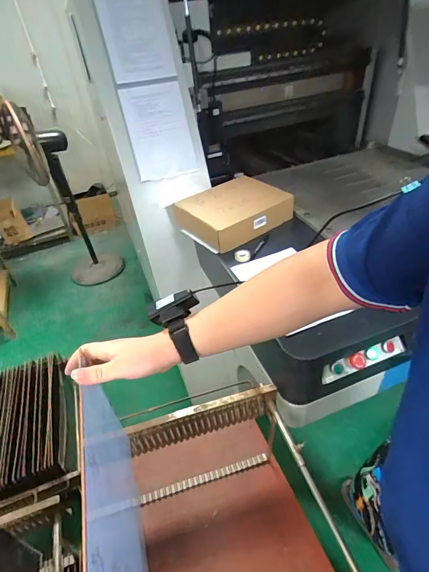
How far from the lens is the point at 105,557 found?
0.700 m

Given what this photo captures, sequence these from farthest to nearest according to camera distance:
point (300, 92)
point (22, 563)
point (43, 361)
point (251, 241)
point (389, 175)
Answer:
1. point (300, 92)
2. point (43, 361)
3. point (389, 175)
4. point (251, 241)
5. point (22, 563)

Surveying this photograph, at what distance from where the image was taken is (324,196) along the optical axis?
1232mm

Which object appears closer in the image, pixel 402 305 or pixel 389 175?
pixel 402 305

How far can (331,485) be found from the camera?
4.080 feet

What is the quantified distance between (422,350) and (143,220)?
1146mm

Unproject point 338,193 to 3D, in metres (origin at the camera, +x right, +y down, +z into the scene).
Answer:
(0.472, -0.355, 1.246)

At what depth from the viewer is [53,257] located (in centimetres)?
266.8

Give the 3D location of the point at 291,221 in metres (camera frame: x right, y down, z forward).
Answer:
(0.261, -0.219, 1.106)

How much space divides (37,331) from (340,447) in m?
1.803

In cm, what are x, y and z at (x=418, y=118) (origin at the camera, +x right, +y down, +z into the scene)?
(89.3, -73.2, 142.6)

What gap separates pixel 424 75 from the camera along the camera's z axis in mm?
1384

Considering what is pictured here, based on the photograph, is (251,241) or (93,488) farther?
(251,241)

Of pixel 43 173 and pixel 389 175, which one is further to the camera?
pixel 43 173

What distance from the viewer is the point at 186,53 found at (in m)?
1.307

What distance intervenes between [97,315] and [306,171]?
5.299 ft

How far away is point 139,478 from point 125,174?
121.7 centimetres

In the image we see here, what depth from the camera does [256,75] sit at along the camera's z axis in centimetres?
148.5

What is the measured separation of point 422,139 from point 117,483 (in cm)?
148.1

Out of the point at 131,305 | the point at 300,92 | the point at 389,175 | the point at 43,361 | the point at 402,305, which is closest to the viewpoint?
the point at 402,305

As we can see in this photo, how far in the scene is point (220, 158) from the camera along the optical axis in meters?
1.441

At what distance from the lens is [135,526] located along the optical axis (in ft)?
2.448

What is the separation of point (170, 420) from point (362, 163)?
1.300m
